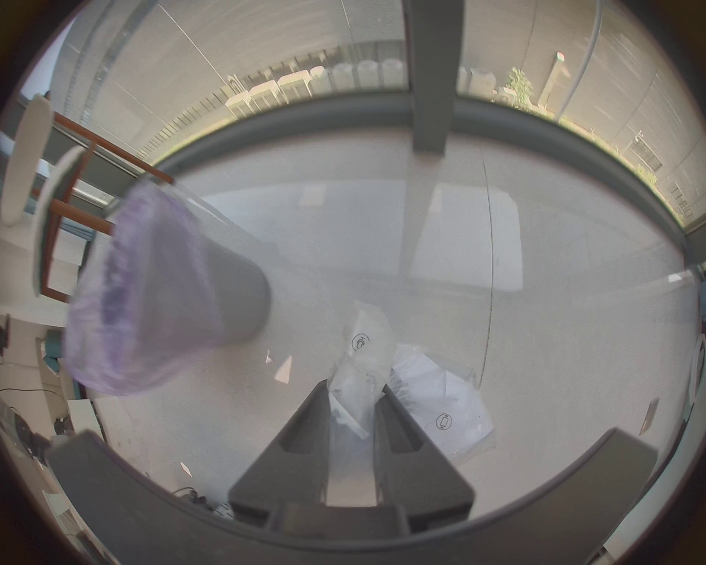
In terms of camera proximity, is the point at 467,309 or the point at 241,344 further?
the point at 241,344

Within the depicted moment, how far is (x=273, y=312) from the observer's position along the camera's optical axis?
0.337 meters

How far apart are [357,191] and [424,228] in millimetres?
142

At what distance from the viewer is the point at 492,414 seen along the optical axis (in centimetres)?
22.4

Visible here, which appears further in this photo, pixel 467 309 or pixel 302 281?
pixel 302 281

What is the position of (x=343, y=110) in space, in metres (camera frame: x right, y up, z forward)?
(-0.019, 0.366, 0.315)

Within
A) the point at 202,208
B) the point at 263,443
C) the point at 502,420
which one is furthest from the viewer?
the point at 202,208

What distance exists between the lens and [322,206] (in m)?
0.347

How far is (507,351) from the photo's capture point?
0.775 ft

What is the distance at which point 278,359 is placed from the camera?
0.321 m

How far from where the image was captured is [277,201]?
0.373 metres

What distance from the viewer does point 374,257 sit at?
31.2 cm

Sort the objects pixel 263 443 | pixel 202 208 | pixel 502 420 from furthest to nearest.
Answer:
pixel 202 208 → pixel 263 443 → pixel 502 420

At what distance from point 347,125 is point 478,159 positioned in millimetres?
278

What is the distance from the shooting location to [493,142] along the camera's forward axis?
0.278 metres

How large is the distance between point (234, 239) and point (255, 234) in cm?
6.3

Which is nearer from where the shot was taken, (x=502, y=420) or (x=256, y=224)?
(x=502, y=420)

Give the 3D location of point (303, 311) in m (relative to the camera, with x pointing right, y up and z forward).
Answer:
(-0.085, -0.047, 0.325)

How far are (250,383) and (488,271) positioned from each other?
1.566ft

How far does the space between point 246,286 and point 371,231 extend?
23.2cm

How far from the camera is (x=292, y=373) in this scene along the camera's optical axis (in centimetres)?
31.1

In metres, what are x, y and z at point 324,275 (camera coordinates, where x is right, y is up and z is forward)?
(-0.048, 0.015, 0.326)

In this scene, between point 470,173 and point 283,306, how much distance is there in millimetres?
431
